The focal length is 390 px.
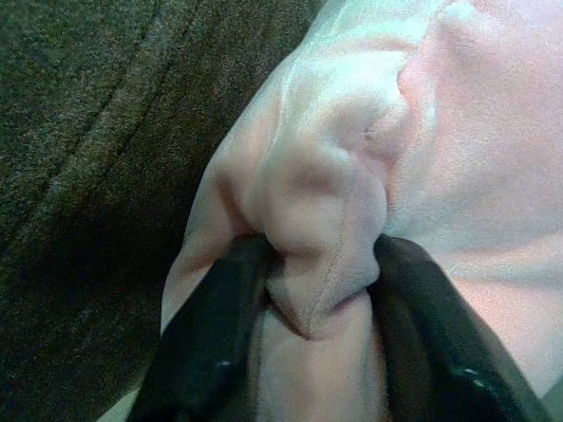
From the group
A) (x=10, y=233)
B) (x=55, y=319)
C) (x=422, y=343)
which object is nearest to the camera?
(x=422, y=343)

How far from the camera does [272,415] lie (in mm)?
72

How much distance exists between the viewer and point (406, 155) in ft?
0.284

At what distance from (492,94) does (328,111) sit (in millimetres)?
43

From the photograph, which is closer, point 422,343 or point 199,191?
point 422,343

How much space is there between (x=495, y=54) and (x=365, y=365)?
76 mm

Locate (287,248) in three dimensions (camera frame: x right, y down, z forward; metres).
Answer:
(0.001, 0.008, 0.082)

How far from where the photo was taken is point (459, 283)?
3.64 inches

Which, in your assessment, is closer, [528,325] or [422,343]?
[422,343]

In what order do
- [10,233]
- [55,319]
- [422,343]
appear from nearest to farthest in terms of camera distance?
[422,343] < [10,233] < [55,319]

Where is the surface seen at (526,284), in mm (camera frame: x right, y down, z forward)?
(65, 20, 101)

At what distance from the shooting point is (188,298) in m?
0.069

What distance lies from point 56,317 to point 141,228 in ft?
0.103

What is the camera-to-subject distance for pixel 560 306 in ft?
0.342

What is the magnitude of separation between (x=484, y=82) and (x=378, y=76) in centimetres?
2.8

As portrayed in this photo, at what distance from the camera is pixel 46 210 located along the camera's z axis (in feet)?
0.287

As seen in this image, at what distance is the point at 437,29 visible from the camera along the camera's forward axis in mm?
91

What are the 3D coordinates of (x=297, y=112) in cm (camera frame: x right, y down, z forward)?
(0.3, -2.1, 8.2)

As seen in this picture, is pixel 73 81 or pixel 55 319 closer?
pixel 73 81

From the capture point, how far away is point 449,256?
98mm

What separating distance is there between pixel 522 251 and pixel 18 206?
0.121 metres

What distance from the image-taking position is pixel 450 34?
90mm

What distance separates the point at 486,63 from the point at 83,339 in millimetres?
130
